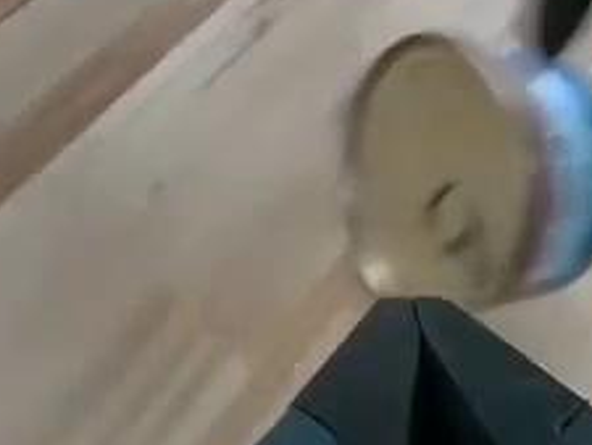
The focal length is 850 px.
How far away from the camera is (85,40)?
0.935 ft

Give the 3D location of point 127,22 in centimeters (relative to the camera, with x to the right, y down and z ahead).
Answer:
(-5.7, -6.9, 29.4)

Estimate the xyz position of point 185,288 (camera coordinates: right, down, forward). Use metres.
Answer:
(-0.033, 0.020, 0.260)

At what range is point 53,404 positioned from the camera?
9.20 inches

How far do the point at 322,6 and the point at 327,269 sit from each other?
0.11 meters

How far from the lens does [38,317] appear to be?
242mm

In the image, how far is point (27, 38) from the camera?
278 millimetres

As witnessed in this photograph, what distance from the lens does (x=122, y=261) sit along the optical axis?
0.26 m

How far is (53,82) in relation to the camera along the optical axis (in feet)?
0.90

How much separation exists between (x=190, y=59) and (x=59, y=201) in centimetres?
7.2

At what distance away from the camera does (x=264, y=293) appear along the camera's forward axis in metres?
0.27

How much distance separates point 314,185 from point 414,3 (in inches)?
4.09

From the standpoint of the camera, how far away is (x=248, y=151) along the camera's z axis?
28.9 centimetres

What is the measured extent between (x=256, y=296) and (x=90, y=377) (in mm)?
56

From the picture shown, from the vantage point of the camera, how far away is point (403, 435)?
0.07 meters

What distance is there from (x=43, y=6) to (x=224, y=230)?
97 millimetres

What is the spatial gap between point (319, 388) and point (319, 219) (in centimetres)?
21.0

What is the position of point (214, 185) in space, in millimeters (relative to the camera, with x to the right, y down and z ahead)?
(-26, -12, 279)
